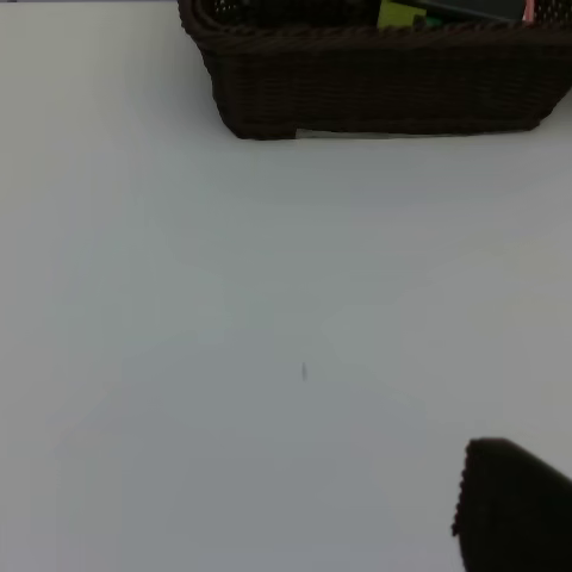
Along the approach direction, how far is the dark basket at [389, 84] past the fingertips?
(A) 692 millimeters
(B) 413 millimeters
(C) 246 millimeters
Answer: B
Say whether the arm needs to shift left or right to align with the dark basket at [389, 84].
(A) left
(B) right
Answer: B
